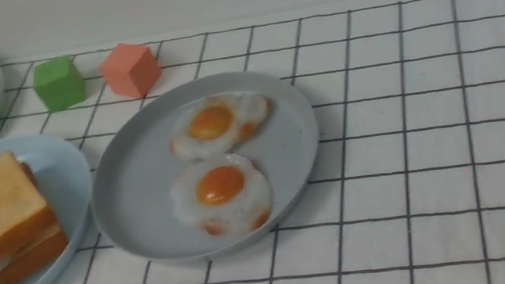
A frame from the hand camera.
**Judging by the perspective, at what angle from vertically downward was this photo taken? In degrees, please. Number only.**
45

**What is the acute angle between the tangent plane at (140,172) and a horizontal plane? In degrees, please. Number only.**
3

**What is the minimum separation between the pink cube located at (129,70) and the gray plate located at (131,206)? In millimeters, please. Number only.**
37

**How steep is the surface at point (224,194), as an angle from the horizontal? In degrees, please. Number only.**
10

